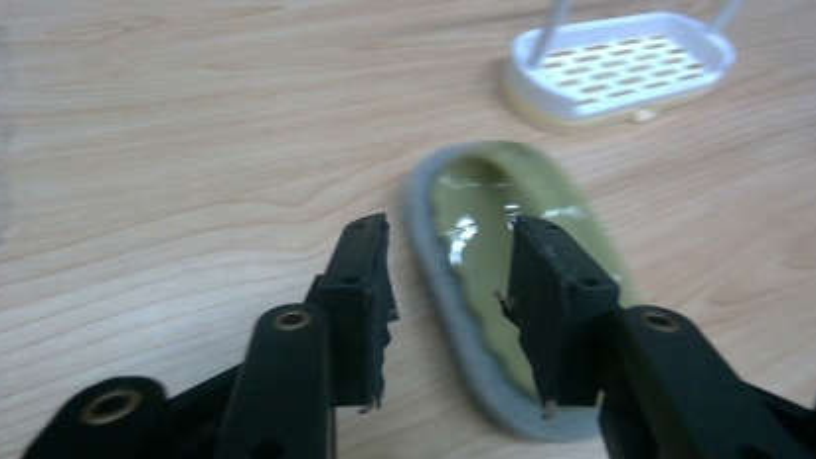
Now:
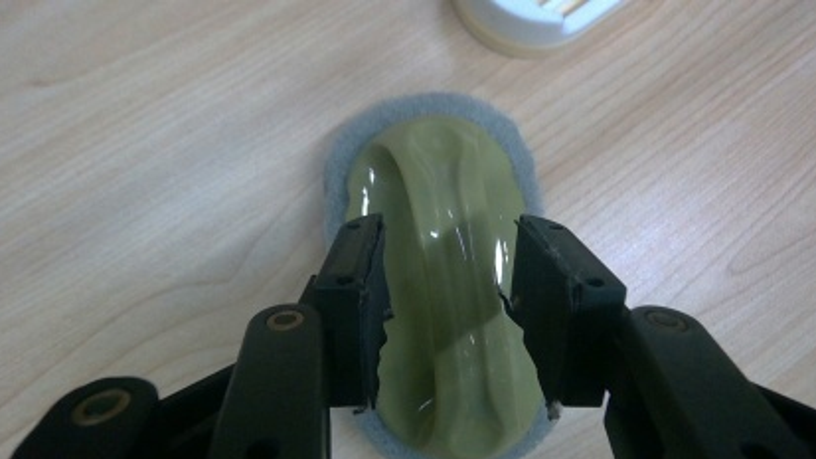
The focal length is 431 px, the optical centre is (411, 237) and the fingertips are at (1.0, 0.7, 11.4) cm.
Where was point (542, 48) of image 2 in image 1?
[560, 123]
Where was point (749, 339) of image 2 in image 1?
[737, 362]
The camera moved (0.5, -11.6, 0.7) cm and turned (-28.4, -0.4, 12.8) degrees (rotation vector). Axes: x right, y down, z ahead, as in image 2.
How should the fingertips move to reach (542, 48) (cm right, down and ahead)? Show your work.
Same point in image 1: (560, 123)
Lens distortion: small
With the camera's turn undone = (560, 123) rotated by (28.4, 0.4, -12.8) degrees = (548, -216)
Shift in y = -216 − 48 = -264 px
Pixels from centre = -216 − 237 = -453 px
Depth = (focal length × move down − pixels from centre × move ahead) ÷ shift = (431 × (-11.6) − (-453) × 0.7) ÷ (-264) = (-4999.6 − (-317.1)) ÷ (-264) = -4682.5 ÷ (-264) = 17.7 cm
Right of the camera = (x − centre x) × depth ÷ focal length = (542 − 411) × 17.7 ÷ 431 = 5.4 cm
Down from the camera = (y − centre y) × depth ÷ focal length = (48 − 237) × 17.7 ÷ 431 = -7.8 cm
From the fingertips = (right, down, depth) − fingertips = (5.4, -7.8, 17.7) − (1.0, 0.7, 11.4) = (4.4, -8.5, 6.3) cm
Would closing now pinch that exact spot? no
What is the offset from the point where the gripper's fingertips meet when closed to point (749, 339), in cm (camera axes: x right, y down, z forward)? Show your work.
Same point in image 1: (737, 362)
Lens distortion: small
With the camera's turn undone = (737, 362) rotated by (28.4, 0.4, -12.8) degrees = (745, 67)
Shift in y = 67 − 339 = -272 px
Pixels from centre = 67 − 237 = -170 px
Depth = (focal length × move down − pixels from centre × move ahead) ÷ shift = (431 × (-11.6) − (-170) × 0.7) ÷ (-272) = (-4999.6 − (-119)) ÷ (-272) = -4880.6 ÷ (-272) = 17.9 cm
Right of the camera ≈ 14.3 cm
Down from the camera ≈ 4.3 cm
From the fingertips = (right, down, depth) − fingertips = (14.3, 4.3, 17.9) − (1.0, 0.7, 11.4) = (13.3, 3.6, 6.5) cm
Would closing now pinch that exact spot? no
